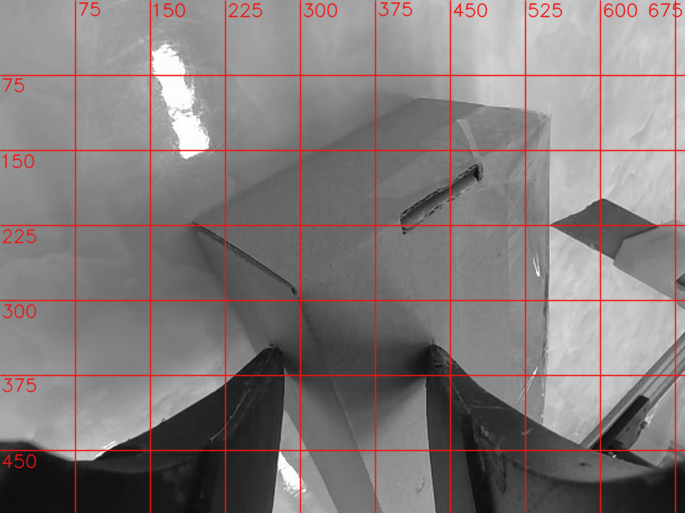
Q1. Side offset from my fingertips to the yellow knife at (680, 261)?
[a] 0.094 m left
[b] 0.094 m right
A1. [b]

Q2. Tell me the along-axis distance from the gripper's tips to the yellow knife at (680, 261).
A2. 0.017 m.

